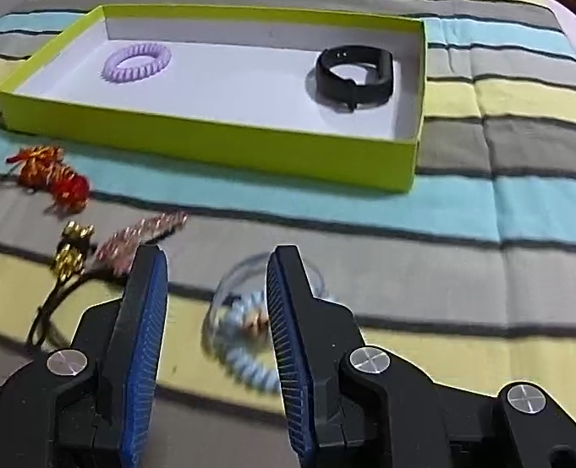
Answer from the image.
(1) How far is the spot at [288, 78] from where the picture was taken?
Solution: 35.7 cm.
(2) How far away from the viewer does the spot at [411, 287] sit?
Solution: 23.7 cm.
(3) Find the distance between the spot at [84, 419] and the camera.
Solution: 7.3 cm.
